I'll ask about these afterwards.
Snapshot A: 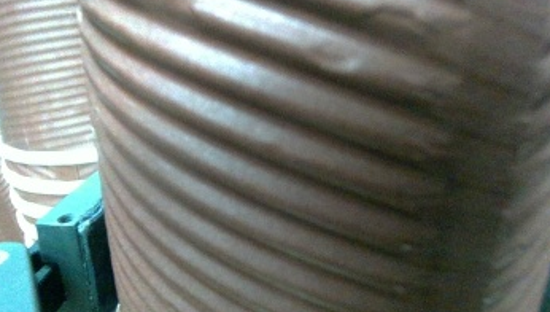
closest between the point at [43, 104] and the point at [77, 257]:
the point at [77, 257]
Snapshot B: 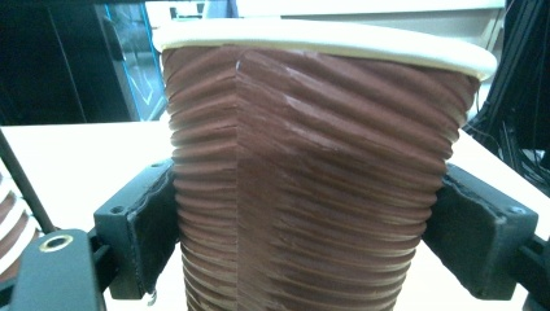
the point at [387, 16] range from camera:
136.9 centimeters
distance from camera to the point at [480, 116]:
114.6 centimeters
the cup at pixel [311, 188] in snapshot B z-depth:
6.0 centimeters
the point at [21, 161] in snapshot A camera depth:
15.2 centimeters
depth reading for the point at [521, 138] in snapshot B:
109.4 centimeters
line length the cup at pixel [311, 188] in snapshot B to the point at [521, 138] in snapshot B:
140.9 centimeters
